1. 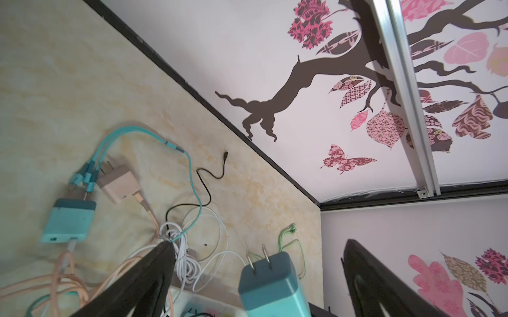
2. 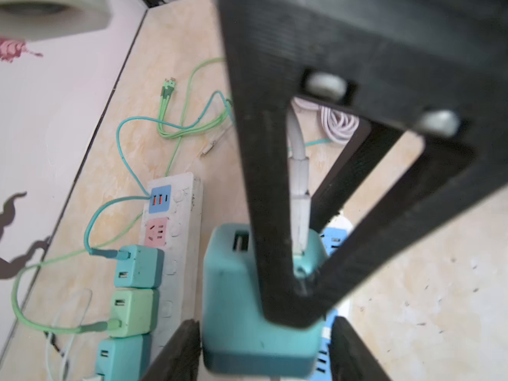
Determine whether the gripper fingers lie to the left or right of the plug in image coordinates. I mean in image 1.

Right.

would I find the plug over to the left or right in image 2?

Left.

